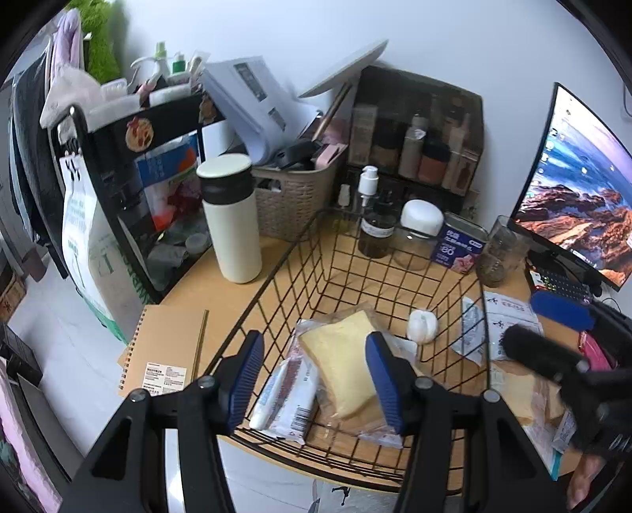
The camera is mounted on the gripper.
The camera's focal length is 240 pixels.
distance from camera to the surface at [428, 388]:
6.9 centimeters.
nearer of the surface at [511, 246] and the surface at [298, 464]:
The surface at [298, 464].
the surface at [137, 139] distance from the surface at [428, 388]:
34.1 centimeters.
